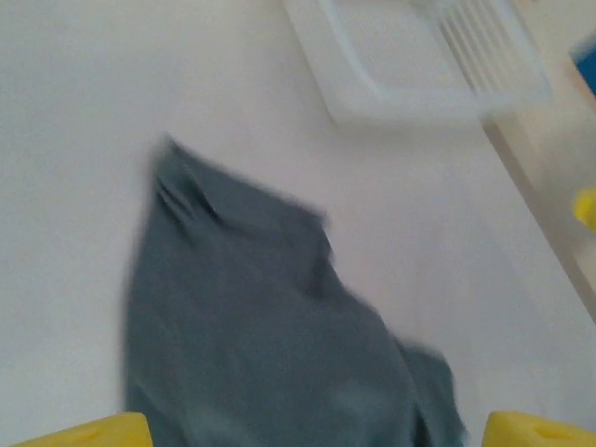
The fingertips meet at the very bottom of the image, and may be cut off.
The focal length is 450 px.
### The grey cloth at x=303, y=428 — how far ahead of the fingertips along the approach axis? Report lengths in cm. Roughly is fine. Use a full sentence.
The approach depth from the fingertips to the grey cloth is about 19 cm.

